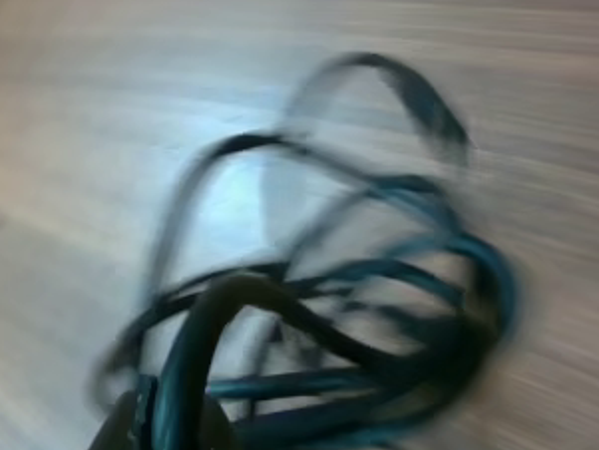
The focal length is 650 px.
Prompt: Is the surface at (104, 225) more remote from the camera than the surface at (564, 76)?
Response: yes

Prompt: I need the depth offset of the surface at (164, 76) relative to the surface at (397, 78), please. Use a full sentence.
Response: The additional distance from the camera to the surface at (164, 76), beyond the surface at (397, 78), is 93mm.

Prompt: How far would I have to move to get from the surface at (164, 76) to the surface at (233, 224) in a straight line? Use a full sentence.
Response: A straight line from the surface at (164, 76) to the surface at (233, 224) would be 157mm long.

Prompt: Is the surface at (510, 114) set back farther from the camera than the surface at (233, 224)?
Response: no

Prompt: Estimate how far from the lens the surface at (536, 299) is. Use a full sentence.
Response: Looking through the camera, the surface at (536, 299) is about 370mm away.

